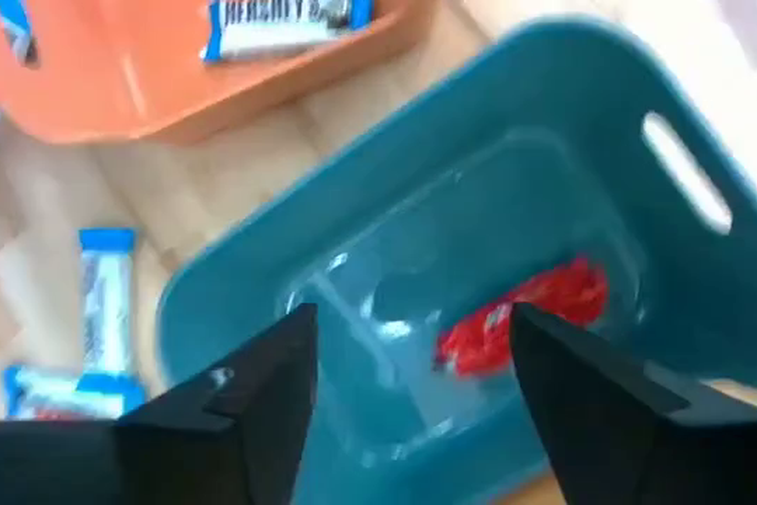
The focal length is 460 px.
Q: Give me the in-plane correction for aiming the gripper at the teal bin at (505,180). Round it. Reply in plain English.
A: The lateral and vertical move bringing the gripper in line with the teal bin is 0.05 m right and 0.01 m up.
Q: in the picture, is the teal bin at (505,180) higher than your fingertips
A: Yes.
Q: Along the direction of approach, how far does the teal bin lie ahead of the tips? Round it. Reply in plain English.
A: Counting only the direction the gripper points, the teal bin is ahead of the jaw tips by 0.13 m.
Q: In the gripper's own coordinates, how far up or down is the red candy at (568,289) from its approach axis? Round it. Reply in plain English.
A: The up/down offset of the red candy at (568,289) from the tool axis, in the end effector's frame, is 0.03 m down.
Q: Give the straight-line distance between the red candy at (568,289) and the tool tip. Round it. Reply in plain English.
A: From the fingertips, the distance to the red candy at (568,289) comes to 0.12 m.
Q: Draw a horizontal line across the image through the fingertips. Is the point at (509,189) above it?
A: Yes.
